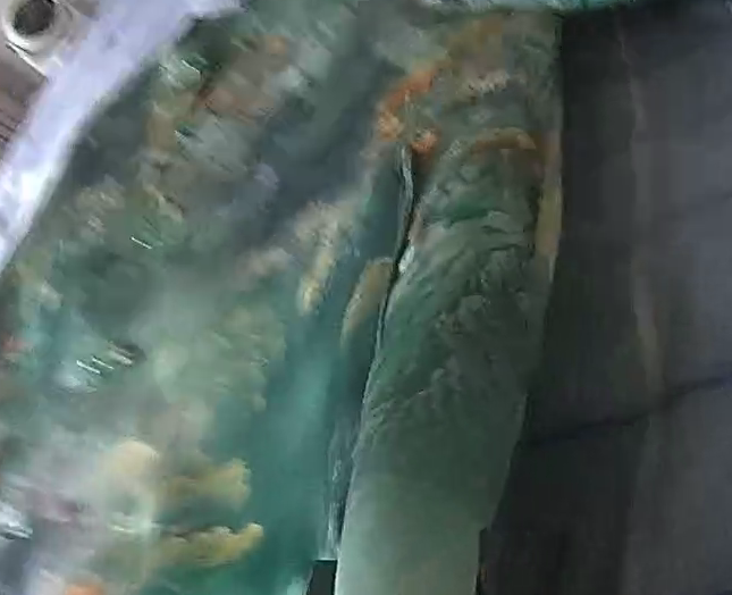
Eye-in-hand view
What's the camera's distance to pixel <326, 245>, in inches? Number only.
9.9

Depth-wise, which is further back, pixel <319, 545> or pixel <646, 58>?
pixel <646, 58>

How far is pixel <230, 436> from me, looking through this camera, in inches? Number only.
8.9

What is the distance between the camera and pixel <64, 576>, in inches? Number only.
9.8

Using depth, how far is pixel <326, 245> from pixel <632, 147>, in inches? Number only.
4.5

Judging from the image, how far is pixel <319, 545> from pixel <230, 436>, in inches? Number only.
2.5

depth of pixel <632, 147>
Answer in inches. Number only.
8.9

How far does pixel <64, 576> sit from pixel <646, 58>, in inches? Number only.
12.4

